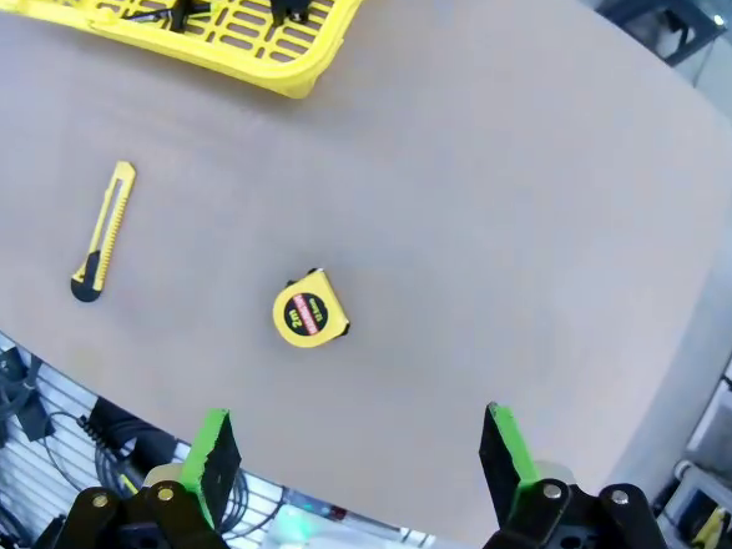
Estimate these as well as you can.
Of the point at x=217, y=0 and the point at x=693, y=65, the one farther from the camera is the point at x=693, y=65.
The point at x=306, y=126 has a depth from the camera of 15.3 in.
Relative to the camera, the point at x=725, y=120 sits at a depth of 16.0 in.
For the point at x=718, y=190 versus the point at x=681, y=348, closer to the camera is the point at x=718, y=190.
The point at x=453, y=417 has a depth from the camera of 16.9 in.
